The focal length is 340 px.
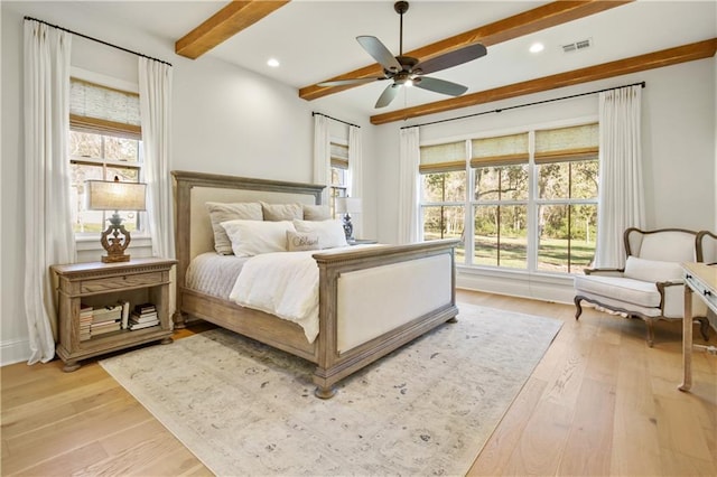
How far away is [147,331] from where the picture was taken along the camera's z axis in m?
2.94

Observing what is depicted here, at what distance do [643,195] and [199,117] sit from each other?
17.0ft

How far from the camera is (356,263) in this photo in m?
2.39

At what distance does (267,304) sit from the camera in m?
2.46

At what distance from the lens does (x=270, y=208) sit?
3.94 meters

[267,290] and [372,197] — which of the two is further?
[372,197]

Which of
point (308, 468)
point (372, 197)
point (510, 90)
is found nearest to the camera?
point (308, 468)

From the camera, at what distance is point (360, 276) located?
7.97 feet

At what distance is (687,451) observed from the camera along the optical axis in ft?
5.44

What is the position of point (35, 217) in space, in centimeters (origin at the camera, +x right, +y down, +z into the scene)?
(-253, -16, 264)

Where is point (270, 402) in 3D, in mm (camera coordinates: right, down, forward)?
(-543, 1014, 2078)

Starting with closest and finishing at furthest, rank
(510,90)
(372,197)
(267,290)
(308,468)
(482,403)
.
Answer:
(308,468) → (482,403) → (267,290) → (510,90) → (372,197)

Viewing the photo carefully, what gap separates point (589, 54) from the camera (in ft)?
12.4

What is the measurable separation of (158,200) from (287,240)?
1319 mm

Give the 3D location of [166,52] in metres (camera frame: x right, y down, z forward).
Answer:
(-1.98, -1.92, 3.47)

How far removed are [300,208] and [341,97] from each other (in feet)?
6.87

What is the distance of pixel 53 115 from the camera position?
8.98 feet

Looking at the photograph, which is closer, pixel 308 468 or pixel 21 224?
pixel 308 468

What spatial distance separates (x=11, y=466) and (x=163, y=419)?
60 centimetres

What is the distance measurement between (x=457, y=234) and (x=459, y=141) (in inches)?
60.1

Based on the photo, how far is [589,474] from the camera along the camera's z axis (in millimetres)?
1505

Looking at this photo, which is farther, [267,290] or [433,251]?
[433,251]

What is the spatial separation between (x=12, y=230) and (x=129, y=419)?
6.32ft
